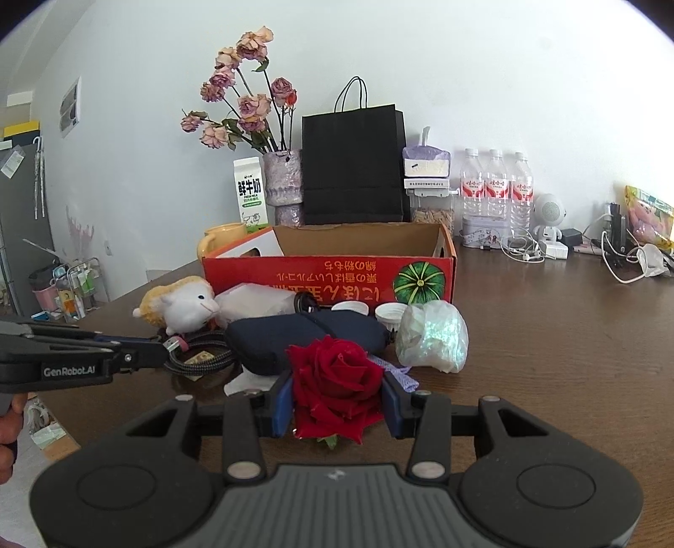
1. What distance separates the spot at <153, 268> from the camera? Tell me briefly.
I'd estimate 129.7 centimeters.
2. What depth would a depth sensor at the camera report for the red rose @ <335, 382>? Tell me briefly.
I'd estimate 12.4 centimeters.
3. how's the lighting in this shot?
bright and fairly even
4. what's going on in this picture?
a gripper is holding a red rose over a dark wooden table cluttered with a plush toy, a red box, a black paper bag, water bottles and other odds and ends.
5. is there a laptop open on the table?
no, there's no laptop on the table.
